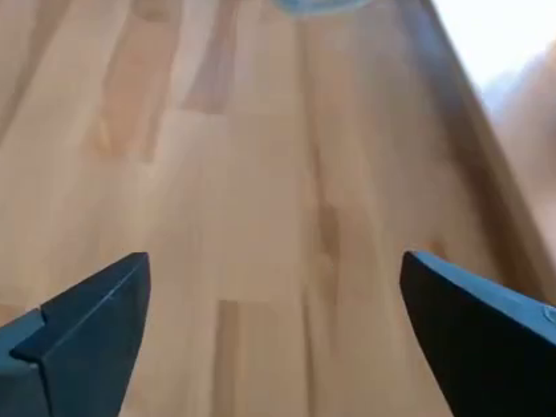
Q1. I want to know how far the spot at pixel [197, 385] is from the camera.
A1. 18.6 centimetres.

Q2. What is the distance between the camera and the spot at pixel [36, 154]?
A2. 23.6 centimetres.

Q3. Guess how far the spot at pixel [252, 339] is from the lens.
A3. 20.3 centimetres.

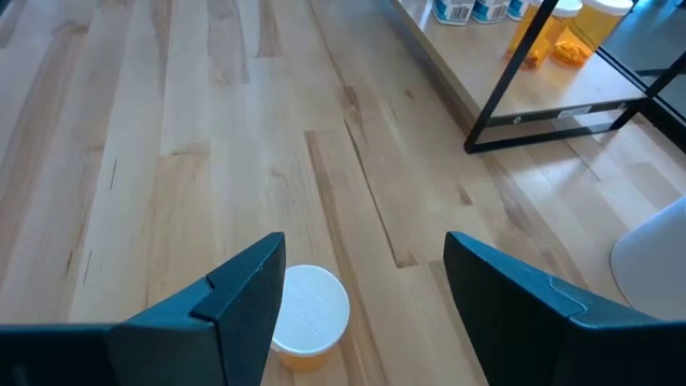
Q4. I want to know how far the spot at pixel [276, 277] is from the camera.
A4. 9.4 centimetres.

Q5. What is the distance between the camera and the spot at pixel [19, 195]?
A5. 26.7 centimetres.

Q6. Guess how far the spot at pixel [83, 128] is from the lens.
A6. 31.5 centimetres.

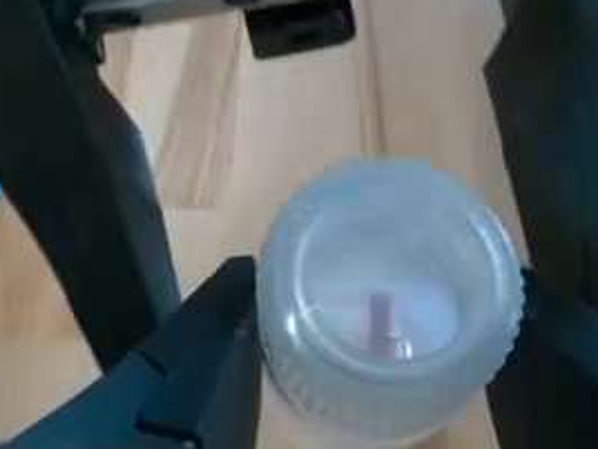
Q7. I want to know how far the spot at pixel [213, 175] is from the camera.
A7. 26.1 centimetres.

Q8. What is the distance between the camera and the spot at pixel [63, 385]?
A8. 22.2 centimetres.

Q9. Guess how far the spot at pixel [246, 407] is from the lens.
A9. 8.6 centimetres.

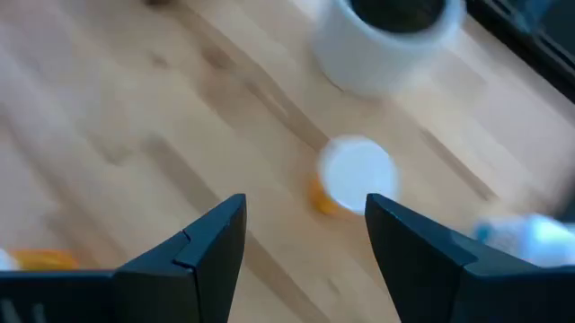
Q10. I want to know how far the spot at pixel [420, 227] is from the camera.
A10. 7.7 centimetres.

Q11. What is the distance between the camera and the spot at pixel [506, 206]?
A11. 23.3 centimetres.

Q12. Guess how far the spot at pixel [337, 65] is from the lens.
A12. 22.5 centimetres.

